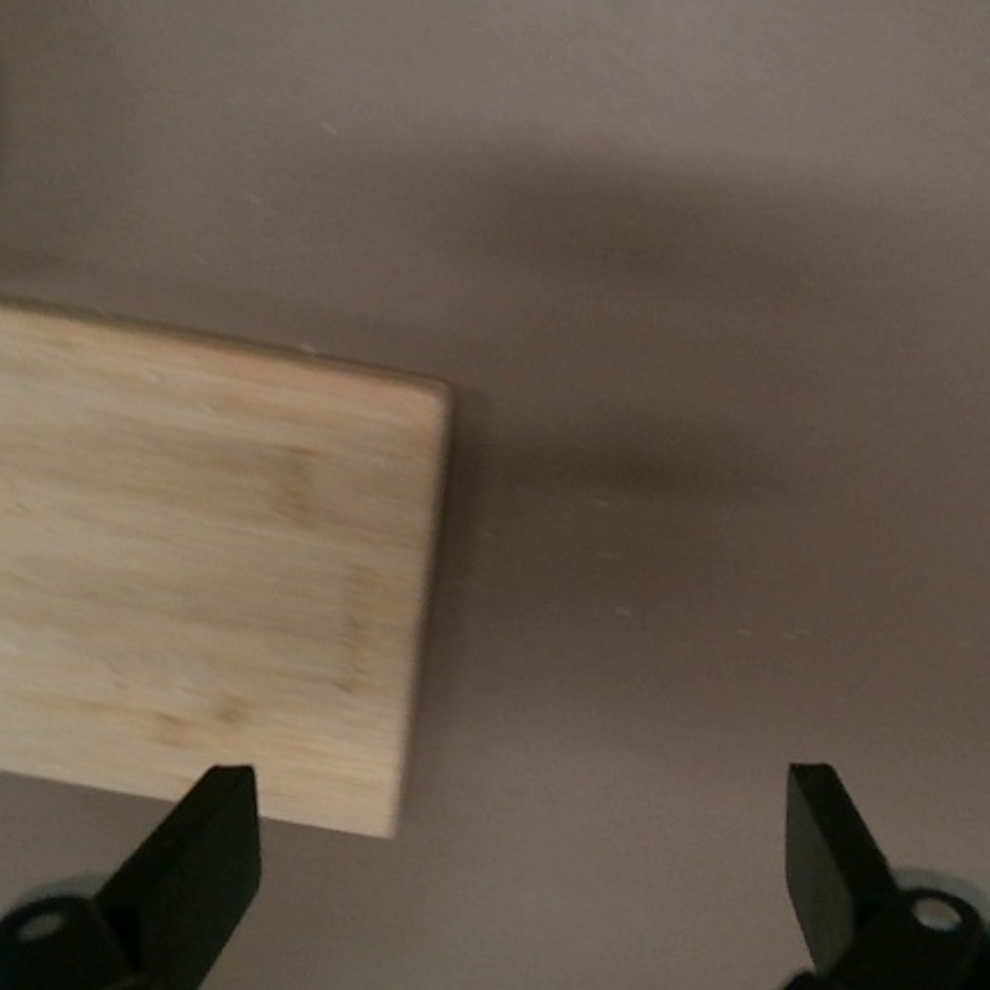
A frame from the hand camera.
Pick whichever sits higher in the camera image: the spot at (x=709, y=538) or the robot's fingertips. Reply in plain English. The spot at (x=709, y=538) is higher in the camera image.
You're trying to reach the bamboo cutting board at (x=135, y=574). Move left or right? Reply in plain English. The answer is left.
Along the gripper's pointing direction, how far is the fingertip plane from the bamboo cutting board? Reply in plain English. It's 22.5 centimeters.
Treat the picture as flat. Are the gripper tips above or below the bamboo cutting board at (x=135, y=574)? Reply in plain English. The gripper tips appear below the bamboo cutting board at (x=135, y=574) in the picture.
